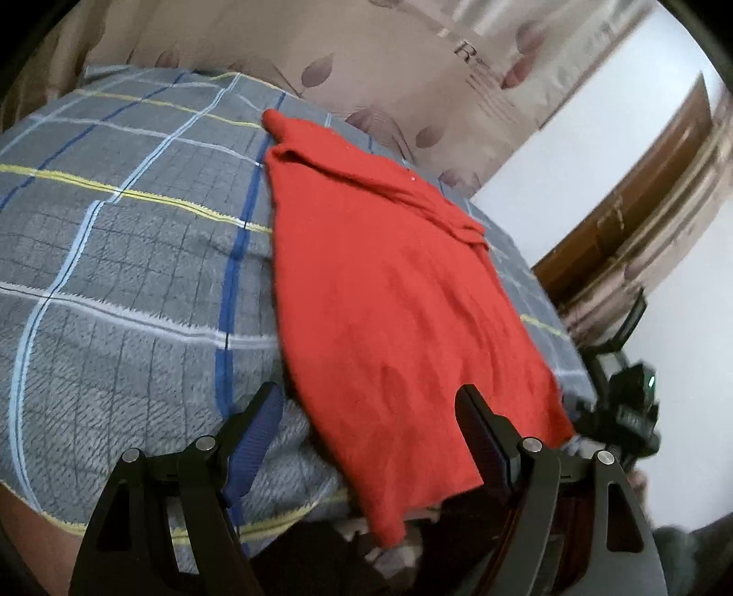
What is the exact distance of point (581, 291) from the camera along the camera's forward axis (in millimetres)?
1078

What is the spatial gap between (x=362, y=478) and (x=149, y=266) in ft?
0.513

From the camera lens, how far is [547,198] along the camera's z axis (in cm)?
73.9

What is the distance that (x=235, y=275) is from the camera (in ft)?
0.498

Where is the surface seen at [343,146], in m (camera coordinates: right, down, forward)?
(-0.040, -0.278, 0.417)

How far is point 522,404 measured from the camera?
234mm

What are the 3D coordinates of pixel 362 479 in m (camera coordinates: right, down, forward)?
(-0.002, 0.078, 0.113)

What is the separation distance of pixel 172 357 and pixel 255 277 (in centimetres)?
7.3

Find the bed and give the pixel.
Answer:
(128, 239)

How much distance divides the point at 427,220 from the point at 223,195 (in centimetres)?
30.2

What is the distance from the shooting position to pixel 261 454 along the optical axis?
84 mm

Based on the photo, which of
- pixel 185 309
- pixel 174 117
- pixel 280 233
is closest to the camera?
pixel 185 309

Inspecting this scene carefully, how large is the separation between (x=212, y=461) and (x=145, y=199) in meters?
0.182

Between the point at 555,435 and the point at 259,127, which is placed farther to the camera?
the point at 259,127

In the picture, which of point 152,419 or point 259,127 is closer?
point 152,419

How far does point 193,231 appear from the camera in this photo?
0.152 metres

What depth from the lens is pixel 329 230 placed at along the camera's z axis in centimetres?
22.1

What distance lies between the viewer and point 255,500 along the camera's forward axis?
8.8 centimetres
